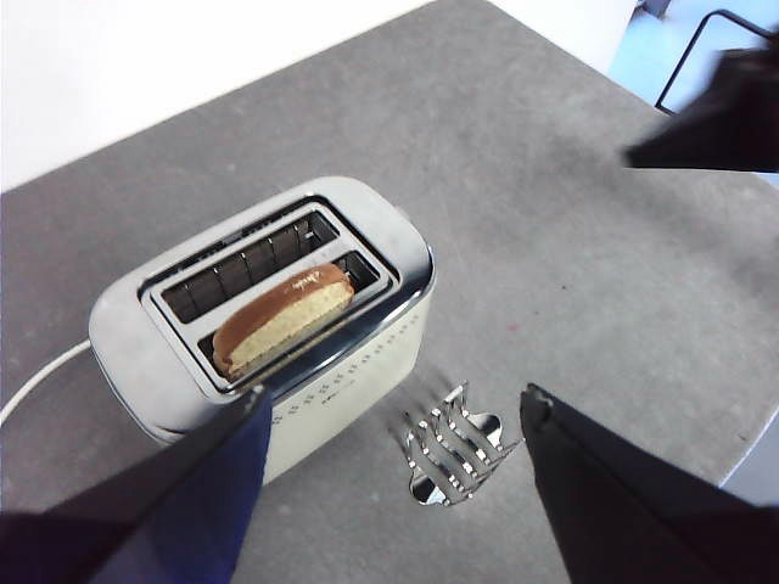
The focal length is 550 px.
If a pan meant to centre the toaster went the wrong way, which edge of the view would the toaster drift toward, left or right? left
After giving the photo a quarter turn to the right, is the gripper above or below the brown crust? below
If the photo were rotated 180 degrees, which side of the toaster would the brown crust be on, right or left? left
